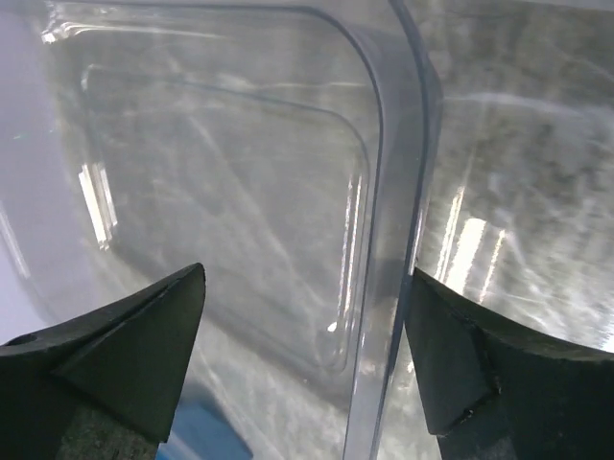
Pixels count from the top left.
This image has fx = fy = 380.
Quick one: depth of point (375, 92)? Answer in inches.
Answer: Approximately 6.9 inches.
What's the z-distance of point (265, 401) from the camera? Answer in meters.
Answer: About 0.352 meters from the camera.
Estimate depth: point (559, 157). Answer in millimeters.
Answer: It's about 139 millimeters away.
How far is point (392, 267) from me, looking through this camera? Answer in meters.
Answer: About 0.205 meters from the camera.
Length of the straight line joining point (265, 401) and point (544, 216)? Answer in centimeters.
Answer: I get 29.7 centimeters.
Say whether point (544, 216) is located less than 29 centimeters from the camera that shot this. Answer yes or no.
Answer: Yes.
